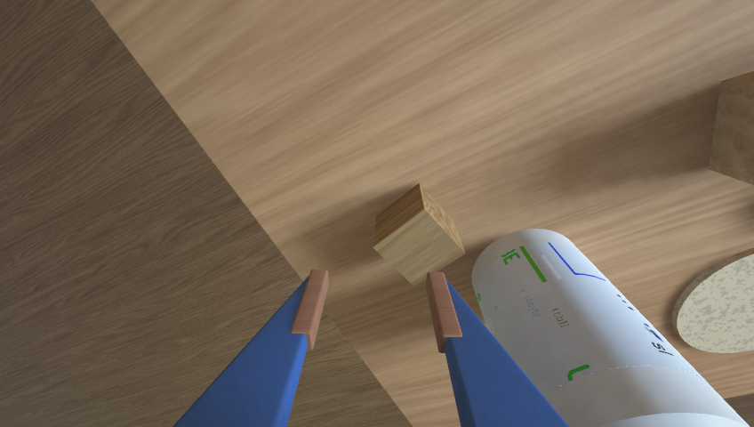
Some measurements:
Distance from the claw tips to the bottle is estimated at 8 cm.
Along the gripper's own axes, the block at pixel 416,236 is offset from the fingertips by 2 cm to the right, 0 cm up and 3 cm forward.
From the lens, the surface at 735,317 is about 20 cm away.
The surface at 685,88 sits 17 cm from the gripper's fingertips.
